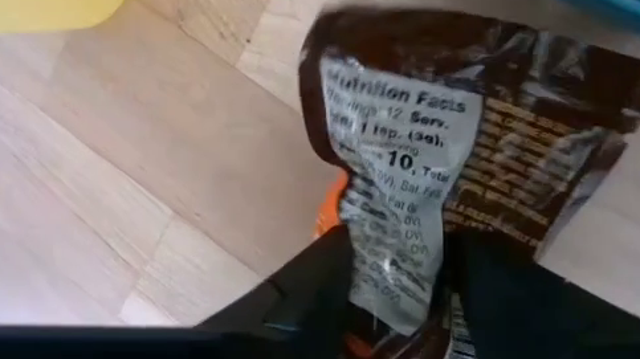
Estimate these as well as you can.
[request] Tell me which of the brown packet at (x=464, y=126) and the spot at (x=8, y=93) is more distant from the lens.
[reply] My answer is the spot at (x=8, y=93).
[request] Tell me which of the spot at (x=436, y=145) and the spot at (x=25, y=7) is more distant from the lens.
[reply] My answer is the spot at (x=25, y=7).
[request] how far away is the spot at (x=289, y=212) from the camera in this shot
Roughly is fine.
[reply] Roughly 0.10 metres.
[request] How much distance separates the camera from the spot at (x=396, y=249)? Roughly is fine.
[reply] 0.09 metres from the camera.
